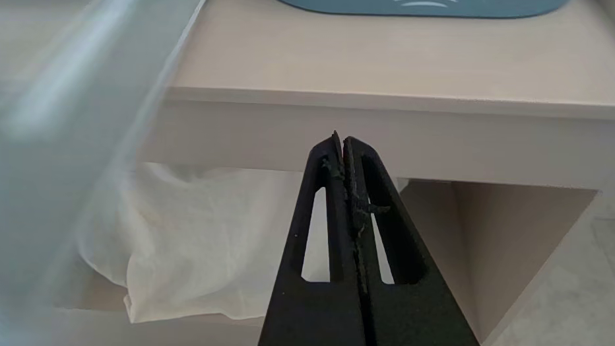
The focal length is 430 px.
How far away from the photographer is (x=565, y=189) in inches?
18.56

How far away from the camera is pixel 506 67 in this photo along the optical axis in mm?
357

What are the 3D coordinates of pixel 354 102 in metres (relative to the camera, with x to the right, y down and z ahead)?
(0.037, -0.056, 0.341)

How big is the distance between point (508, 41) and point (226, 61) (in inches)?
9.85

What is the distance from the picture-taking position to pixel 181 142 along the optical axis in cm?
39.9

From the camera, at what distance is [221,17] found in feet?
1.364

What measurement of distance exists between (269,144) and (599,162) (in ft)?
0.959

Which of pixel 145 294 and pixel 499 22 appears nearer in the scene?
pixel 499 22

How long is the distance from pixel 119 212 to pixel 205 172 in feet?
0.563

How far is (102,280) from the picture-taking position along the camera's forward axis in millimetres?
769

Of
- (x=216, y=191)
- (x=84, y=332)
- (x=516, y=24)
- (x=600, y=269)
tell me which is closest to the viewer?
(x=516, y=24)

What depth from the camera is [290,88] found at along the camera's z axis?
340 millimetres

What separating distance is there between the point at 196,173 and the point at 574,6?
47.3cm

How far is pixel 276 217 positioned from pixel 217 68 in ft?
0.983

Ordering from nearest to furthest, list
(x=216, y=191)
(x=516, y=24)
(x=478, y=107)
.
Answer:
(x=478, y=107), (x=516, y=24), (x=216, y=191)

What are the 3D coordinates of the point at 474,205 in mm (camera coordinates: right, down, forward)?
(299, 58, 773)

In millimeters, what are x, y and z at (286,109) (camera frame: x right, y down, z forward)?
(-18, -52, 354)

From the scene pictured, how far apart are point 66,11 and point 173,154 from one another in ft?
0.580

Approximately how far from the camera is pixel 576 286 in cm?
116.9

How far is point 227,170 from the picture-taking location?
22.39 inches

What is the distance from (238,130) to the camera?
0.378 metres

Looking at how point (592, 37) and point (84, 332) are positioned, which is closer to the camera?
point (592, 37)

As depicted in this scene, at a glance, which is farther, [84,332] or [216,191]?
[84,332]
